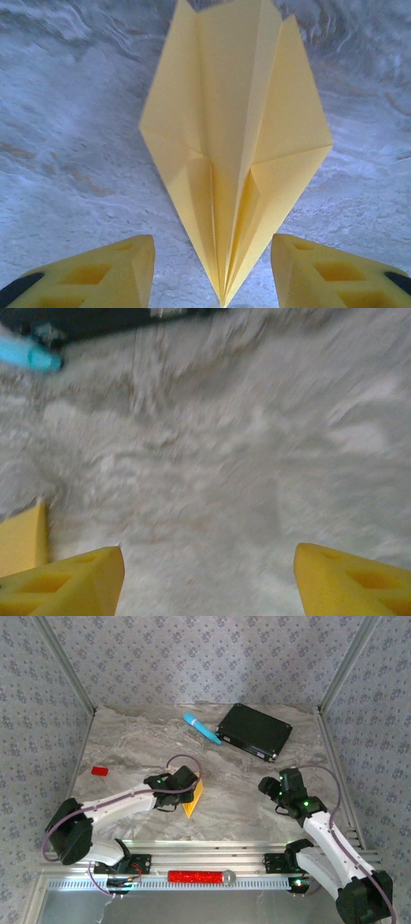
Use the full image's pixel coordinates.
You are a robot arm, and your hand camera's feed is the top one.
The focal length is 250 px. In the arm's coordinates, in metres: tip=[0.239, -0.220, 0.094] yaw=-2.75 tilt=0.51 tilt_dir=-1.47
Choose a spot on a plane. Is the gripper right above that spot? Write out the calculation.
Plane: pixel (234, 147)
Where the gripper would land: (196, 215)
Offset right in the image ≈ 0.022 m
Offset up in the image ≈ 0.042 m
Image right, in the arm's axes = (cos(yaw), sin(yaw)) = (cos(-2.75), sin(-2.75)) = (-0.924, -0.382)
Image up, in the arm's axes = (-sin(yaw), cos(yaw)) = (0.382, -0.924)
Move = offset right × image right + offset up × image up = 0.022 × (-0.924, -0.382) + 0.042 × (0.382, -0.924) = (-0.004, -0.047) m
Target = tip + move = (0.239, -0.220) + (-0.004, -0.047) = (0.235, -0.267) m
Length of the move = √((-0.004)² + (-0.047)²) = 0.047 m
Lined up (within 0.02 m)? 0.047 ≥ 0.02, so no
